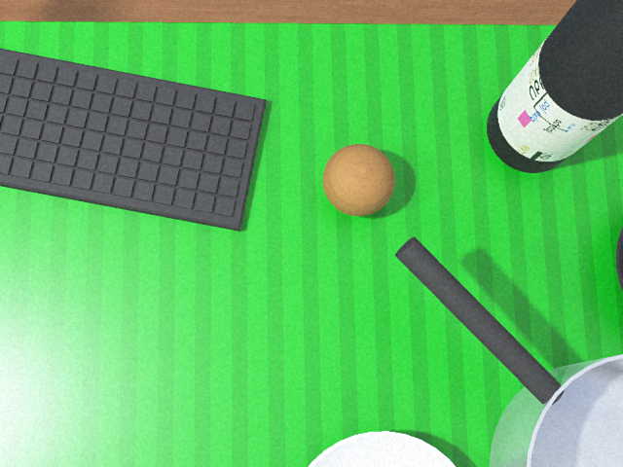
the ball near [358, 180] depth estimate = 28.8 inches
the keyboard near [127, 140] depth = 30.5 inches
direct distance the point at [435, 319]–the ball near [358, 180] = 6.1 inches
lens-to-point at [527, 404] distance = 27.8 inches
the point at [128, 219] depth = 30.6 inches
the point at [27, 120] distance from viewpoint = 30.6 inches
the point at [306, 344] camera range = 30.1 inches
